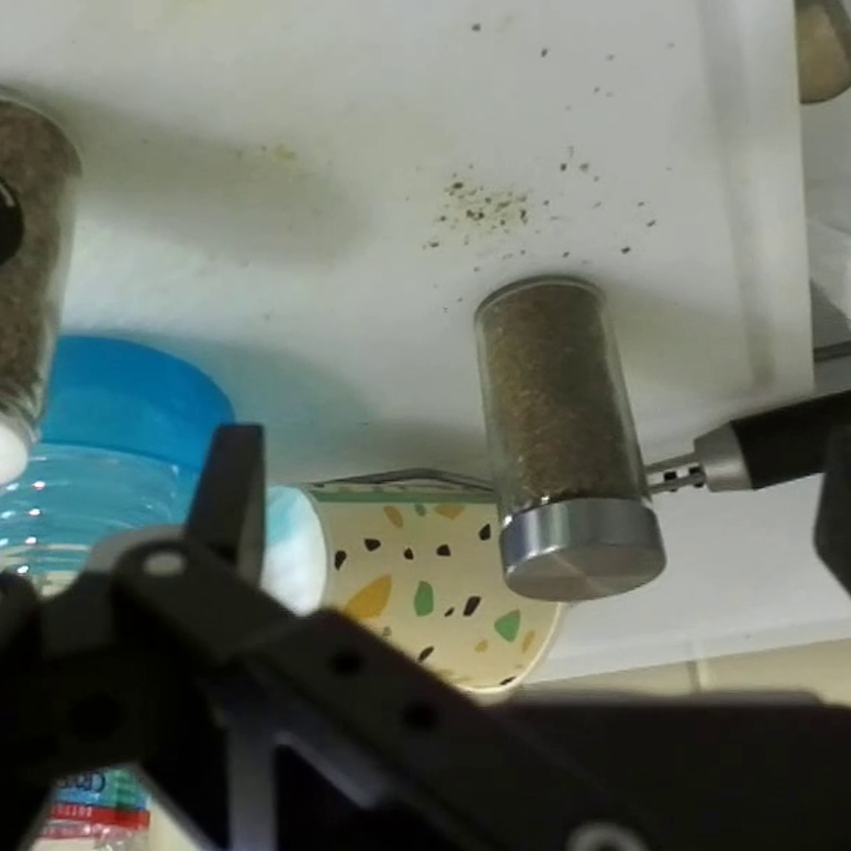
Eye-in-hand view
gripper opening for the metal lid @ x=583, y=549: 4.3 cm
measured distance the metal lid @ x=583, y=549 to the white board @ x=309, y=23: 15.1 cm
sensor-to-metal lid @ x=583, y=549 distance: 27.4 cm
